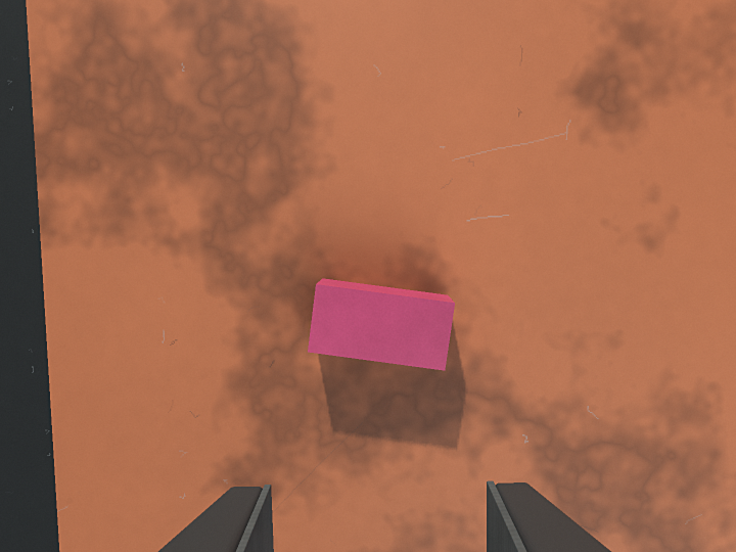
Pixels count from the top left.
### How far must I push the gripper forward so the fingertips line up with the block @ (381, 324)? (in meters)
approx. 0.105 meters

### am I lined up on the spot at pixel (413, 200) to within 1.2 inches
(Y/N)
N

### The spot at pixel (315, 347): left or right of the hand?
left

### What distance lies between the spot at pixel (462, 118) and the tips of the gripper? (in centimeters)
approx. 16.6 centimeters

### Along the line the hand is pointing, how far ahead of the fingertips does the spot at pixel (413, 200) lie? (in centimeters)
approx. 12.7 centimeters

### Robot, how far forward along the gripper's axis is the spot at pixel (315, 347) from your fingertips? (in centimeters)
approx. 10.5 centimeters

